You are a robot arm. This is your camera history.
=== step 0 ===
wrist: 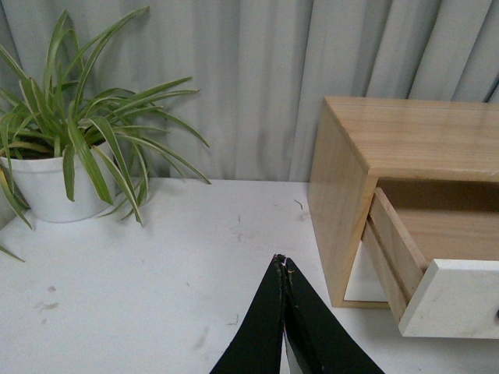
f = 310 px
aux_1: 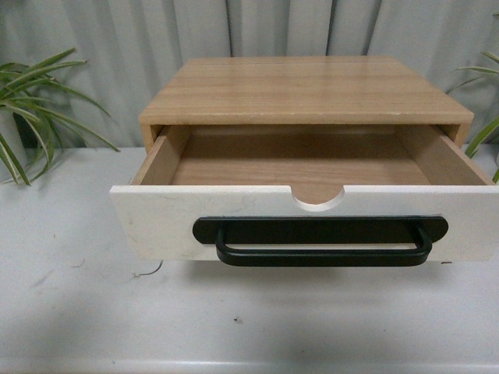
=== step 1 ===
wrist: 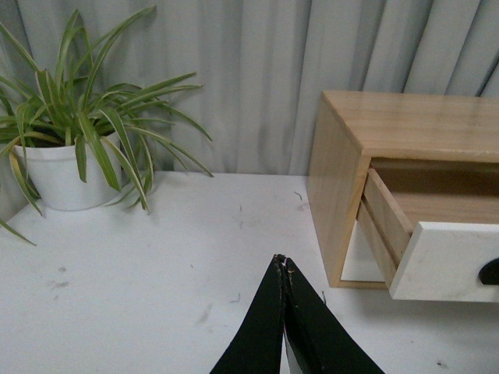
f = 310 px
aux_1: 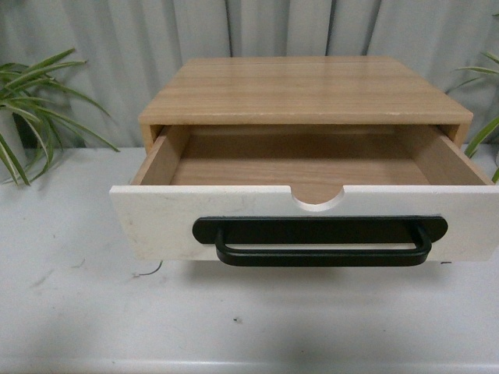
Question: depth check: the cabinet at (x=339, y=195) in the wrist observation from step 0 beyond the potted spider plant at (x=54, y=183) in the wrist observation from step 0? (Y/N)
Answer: N.

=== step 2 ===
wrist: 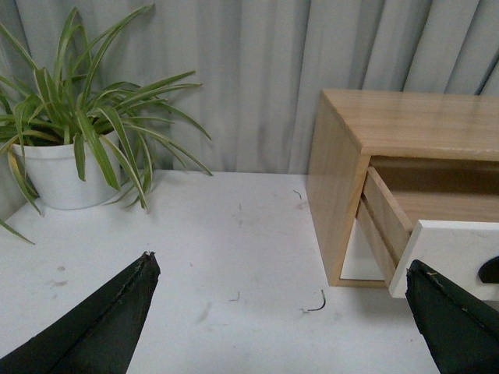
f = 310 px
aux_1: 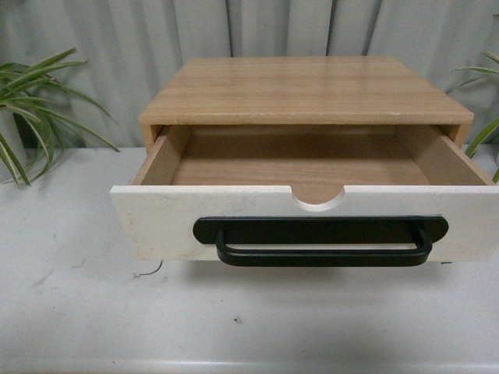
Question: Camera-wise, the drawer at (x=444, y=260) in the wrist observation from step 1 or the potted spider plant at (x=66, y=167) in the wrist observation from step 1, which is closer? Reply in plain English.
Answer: The drawer, by the look of it.

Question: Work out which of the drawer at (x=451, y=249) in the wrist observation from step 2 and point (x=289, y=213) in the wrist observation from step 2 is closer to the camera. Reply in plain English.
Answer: The drawer at (x=451, y=249) in the wrist observation from step 2 is closest.

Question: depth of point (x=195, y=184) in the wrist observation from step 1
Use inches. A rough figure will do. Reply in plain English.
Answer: Roughly 26 inches from the viewpoint.

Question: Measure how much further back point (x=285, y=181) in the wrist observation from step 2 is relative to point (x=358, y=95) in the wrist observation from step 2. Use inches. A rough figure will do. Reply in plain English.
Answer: I'd say 7 inches.

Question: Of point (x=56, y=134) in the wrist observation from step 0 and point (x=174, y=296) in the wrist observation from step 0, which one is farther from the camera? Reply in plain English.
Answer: That's point (x=56, y=134) in the wrist observation from step 0.

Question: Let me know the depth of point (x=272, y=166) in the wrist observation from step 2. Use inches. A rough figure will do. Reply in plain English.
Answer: About 28 inches from the camera.

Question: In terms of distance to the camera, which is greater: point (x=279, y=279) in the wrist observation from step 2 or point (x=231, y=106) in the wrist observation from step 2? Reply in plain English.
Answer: It would be point (x=231, y=106) in the wrist observation from step 2.

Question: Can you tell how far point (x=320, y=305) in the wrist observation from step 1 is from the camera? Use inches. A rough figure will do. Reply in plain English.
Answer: 3 inches, roughly.

